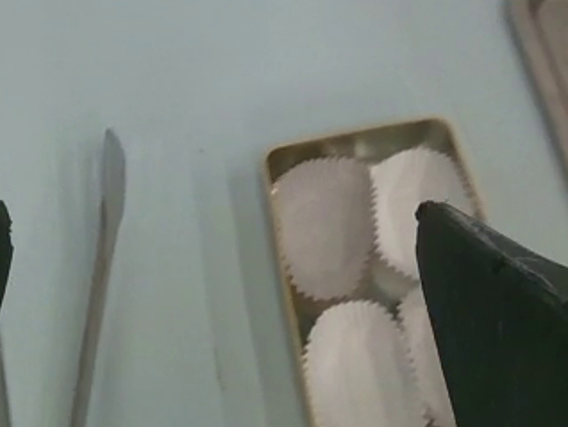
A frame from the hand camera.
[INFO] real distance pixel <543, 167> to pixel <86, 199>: 298 millimetres.
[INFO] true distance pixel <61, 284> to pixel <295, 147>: 172 millimetres.
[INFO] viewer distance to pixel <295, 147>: 430 millimetres.
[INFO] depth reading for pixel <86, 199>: 463 millimetres.
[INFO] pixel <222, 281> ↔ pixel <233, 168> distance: 78 millimetres.
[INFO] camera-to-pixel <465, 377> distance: 127 millimetres.
